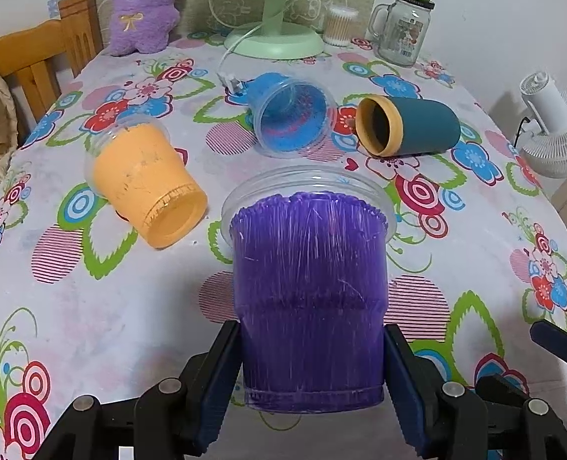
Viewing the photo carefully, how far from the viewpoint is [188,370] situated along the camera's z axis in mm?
87

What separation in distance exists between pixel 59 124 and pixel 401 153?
42.8 cm

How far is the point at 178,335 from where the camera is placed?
0.182m

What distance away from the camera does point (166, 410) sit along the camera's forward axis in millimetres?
67

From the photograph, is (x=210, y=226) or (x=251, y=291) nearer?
(x=251, y=291)

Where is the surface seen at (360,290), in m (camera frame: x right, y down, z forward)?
(0.025, 0.020, 0.096)

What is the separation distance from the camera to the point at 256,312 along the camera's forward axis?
0.098 m

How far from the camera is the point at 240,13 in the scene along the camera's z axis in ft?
1.649

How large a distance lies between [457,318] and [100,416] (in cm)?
23.1

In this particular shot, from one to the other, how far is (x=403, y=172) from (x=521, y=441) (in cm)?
27.7

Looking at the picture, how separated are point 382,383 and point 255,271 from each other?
6.0cm

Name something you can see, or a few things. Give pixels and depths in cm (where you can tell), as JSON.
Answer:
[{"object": "purple cup", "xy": [310, 294], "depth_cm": 9.3}, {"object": "white fan", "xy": [559, 123]}, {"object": "purple plush toy", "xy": [144, 0]}, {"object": "glass mug jar", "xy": [402, 27]}, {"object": "teal tumbler", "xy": [407, 126], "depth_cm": 26.2}, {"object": "blue cup", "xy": [292, 113], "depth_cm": 31.6}]

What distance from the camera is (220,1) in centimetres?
47.6

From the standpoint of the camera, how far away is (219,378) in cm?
8.5

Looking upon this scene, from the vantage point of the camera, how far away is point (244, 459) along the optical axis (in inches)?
5.45

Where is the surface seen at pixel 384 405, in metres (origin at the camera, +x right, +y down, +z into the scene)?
(0.062, 0.110, 0.162)

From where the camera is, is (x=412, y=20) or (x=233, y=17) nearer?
(x=412, y=20)
